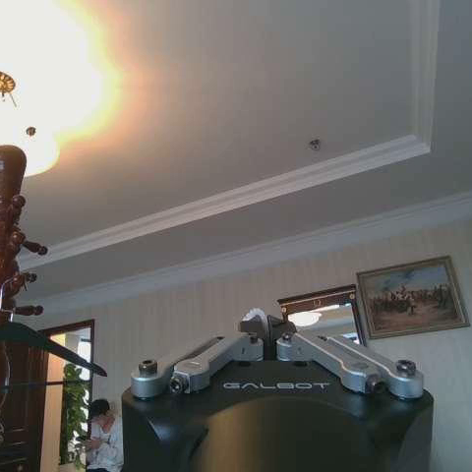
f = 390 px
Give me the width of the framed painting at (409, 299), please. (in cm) Probably around 78.1 centimeters.
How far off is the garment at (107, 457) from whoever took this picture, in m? I'd say 3.748 meters.
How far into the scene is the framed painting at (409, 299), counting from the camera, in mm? That's 3339 millimeters.
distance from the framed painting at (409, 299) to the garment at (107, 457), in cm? ~325.0 centimeters
